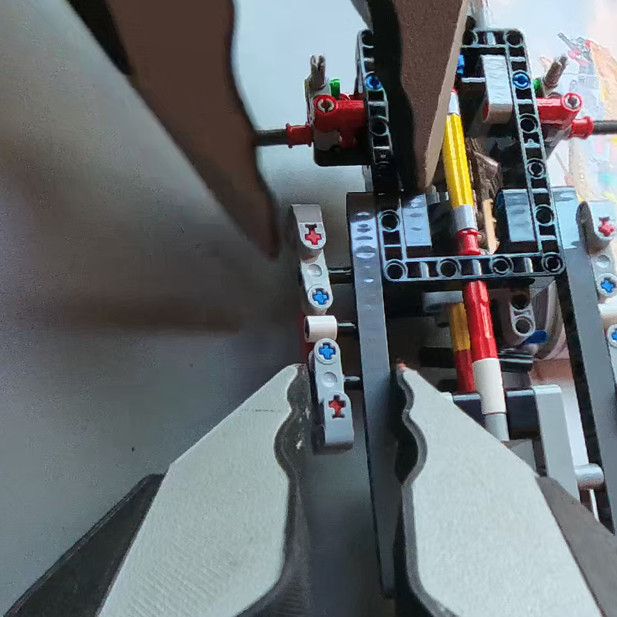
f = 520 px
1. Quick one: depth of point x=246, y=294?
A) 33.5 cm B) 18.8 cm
B
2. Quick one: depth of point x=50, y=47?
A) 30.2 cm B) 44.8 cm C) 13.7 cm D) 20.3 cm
D
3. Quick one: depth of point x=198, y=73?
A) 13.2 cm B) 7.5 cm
A
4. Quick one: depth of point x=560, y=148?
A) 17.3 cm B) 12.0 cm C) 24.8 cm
C
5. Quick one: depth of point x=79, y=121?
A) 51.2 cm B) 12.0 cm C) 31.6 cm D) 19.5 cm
D
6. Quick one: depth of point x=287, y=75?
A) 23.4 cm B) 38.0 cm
A
